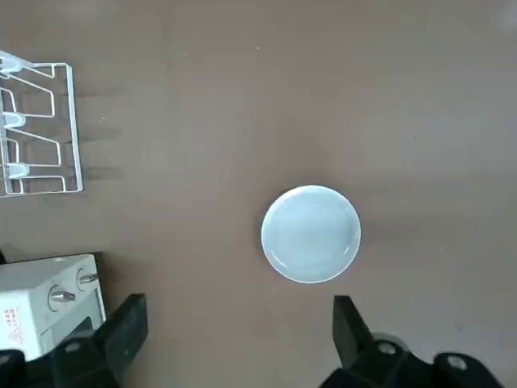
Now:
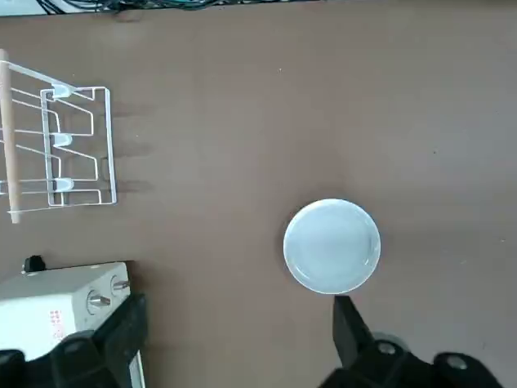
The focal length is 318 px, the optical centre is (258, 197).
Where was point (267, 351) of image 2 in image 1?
[245, 342]
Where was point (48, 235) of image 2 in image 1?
[7, 226]
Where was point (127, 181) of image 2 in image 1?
[93, 167]
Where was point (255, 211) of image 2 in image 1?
[232, 199]
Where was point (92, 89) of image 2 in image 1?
[52, 66]
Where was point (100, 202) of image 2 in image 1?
[64, 190]
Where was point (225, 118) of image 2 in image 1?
[199, 99]
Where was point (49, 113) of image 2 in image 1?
[3, 92]
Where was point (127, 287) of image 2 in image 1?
[95, 281]
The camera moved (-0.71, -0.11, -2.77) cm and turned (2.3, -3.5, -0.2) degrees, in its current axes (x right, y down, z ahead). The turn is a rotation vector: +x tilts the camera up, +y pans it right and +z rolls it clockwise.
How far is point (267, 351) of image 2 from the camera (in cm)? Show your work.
Same point in image 1: (245, 342)
Lens distortion: small
Corrected for the turn = (245, 342) rotated by (-2.3, 3.5, 0.2) degrees = (264, 358)
Parallax in y = 358 - 351 = 7 px, too small to triangulate
Depth: about 64.4 cm
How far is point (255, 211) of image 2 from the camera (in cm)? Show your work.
Same point in image 1: (232, 199)
Lens distortion: small
Corrected for the turn = (232, 199) rotated by (-2.3, 3.5, 0.2) degrees = (251, 212)
Parallax in x = 251 - 255 = -4 px, too small to triangulate
Depth: about 62.9 cm
